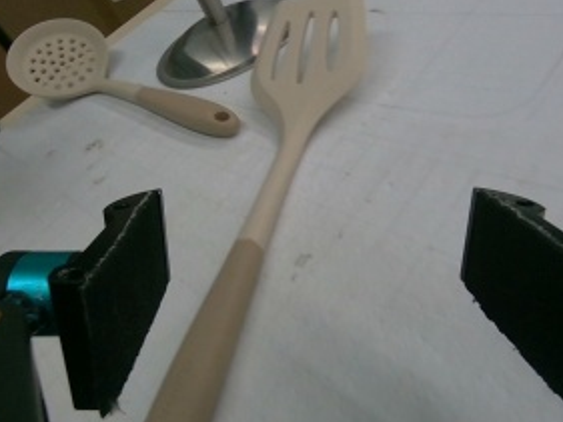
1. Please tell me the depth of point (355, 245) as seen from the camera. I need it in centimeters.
20.0cm.
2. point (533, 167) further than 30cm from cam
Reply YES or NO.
NO.
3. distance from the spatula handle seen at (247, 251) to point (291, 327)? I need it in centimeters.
4.1cm.
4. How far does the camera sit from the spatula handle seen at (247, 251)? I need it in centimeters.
20.4cm.
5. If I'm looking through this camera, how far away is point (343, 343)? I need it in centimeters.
17.3cm.
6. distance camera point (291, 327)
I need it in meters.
0.185m.
